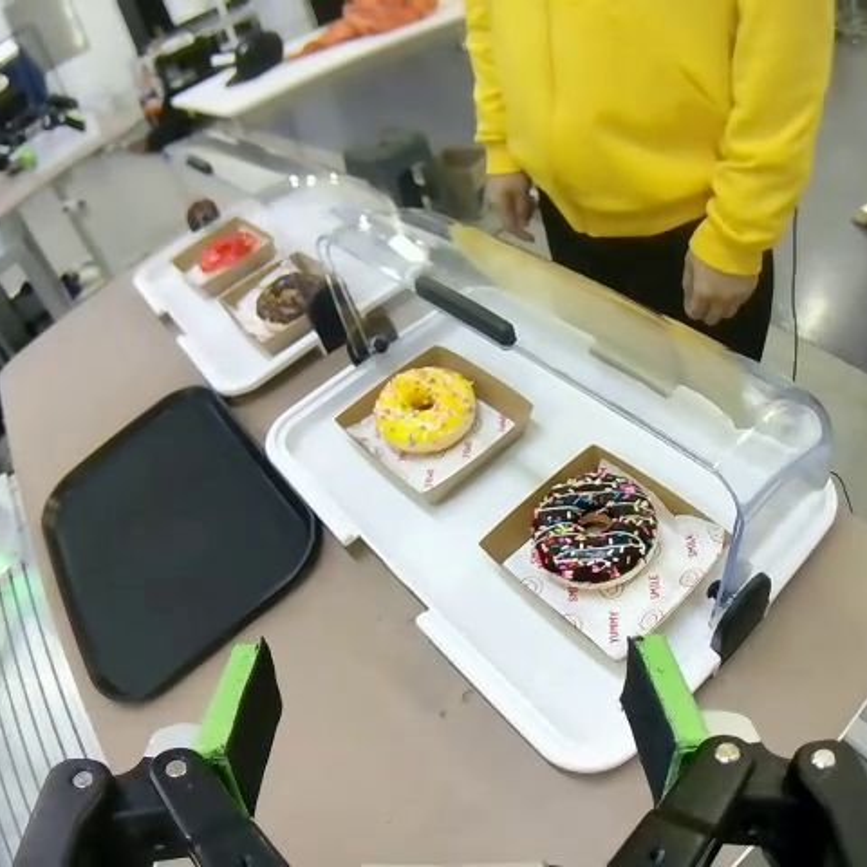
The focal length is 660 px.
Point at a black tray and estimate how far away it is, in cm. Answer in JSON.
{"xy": [176, 533], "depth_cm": 59.7}
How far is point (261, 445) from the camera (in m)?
0.651
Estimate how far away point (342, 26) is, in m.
1.712
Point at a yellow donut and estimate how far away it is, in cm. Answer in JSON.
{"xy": [425, 410], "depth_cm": 58.3}
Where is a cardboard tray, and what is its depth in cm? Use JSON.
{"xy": [494, 392], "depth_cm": 59.6}
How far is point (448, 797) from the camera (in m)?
0.422
